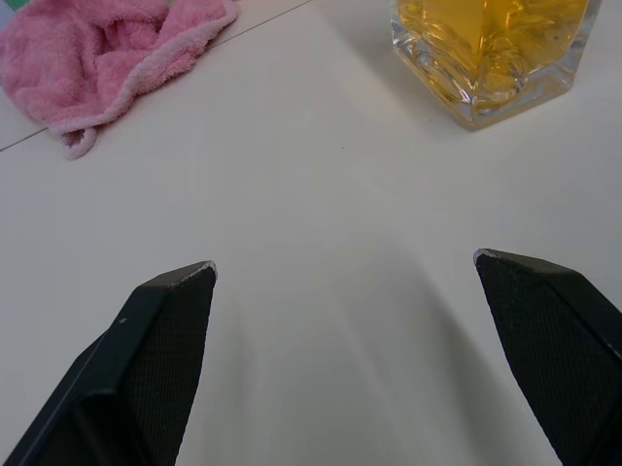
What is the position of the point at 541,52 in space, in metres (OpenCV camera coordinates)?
(0.098, -0.076, 0.159)

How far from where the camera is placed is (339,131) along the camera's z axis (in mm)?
201

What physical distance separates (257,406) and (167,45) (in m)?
0.252

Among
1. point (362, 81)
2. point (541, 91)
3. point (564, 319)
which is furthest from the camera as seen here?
point (362, 81)

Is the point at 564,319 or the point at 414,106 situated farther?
the point at 414,106

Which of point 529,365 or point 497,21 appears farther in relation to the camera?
point 497,21

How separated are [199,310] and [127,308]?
0.021m

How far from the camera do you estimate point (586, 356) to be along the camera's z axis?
62 mm

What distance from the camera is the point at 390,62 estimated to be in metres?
0.223

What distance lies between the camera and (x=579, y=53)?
164mm

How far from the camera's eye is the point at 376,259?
152 millimetres

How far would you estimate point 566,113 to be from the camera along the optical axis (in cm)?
17.0

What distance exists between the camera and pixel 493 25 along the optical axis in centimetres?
14.6

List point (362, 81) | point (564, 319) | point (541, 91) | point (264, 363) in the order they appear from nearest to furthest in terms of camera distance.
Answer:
point (564, 319) → point (264, 363) → point (541, 91) → point (362, 81)

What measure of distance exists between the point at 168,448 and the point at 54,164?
0.853 ft

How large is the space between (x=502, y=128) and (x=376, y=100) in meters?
0.067

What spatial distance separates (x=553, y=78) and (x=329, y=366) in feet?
0.524

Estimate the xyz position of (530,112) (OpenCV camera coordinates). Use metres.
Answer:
(0.103, -0.056, 0.176)

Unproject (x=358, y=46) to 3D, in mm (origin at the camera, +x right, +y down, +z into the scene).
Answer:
(31, -118, 241)

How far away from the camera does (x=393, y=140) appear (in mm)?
188

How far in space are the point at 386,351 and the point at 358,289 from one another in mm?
26

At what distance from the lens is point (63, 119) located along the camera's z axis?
10.04 inches

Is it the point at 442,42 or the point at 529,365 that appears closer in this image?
the point at 529,365
